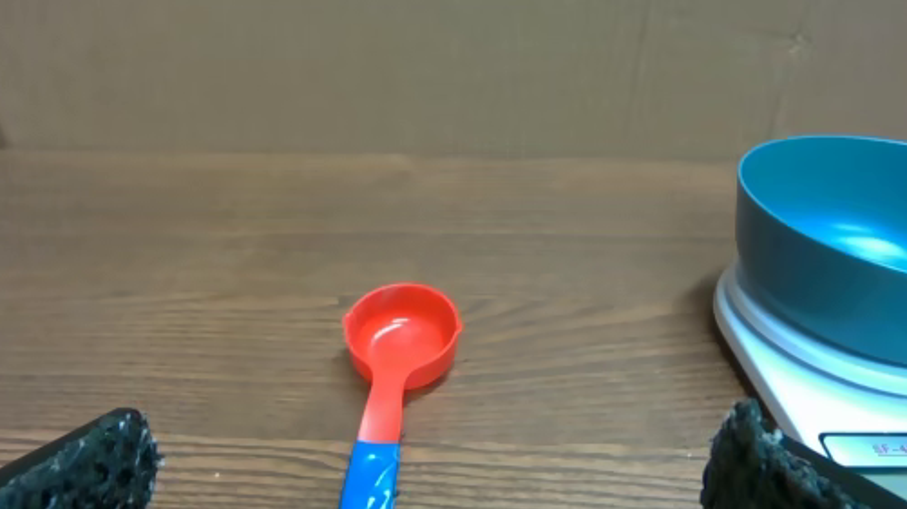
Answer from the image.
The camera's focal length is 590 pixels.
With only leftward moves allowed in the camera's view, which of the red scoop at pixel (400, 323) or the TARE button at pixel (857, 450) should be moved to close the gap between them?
the TARE button
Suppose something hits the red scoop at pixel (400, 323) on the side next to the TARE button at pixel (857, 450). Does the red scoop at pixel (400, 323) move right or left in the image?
left
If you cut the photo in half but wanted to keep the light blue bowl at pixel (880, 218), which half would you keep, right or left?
right
